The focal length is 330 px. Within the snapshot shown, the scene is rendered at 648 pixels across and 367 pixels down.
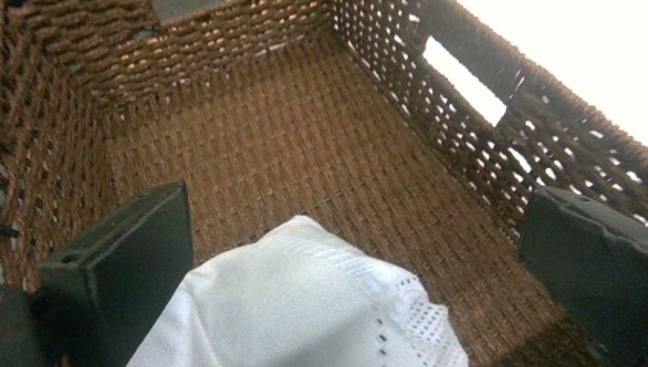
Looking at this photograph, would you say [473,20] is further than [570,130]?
Yes

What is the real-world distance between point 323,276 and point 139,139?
0.770 ft

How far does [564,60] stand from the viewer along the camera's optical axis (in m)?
0.336

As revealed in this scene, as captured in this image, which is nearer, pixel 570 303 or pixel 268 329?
pixel 570 303

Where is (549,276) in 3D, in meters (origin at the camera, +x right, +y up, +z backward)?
(0.054, -0.022, -0.080)

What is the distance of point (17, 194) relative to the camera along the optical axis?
158 mm

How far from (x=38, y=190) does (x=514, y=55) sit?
26.1 centimetres

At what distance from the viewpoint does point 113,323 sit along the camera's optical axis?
6.0 cm

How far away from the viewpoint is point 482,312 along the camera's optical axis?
215 millimetres

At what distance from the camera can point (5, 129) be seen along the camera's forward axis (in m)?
0.170

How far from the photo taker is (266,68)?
0.343 meters

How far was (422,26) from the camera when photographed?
0.228m

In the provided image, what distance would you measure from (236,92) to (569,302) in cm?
31.3

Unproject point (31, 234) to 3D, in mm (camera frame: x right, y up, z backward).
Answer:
(-138, -24, -155)

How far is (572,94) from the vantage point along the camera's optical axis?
0.157 metres

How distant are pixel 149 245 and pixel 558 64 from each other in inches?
15.86

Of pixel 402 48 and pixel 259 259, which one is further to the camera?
pixel 402 48
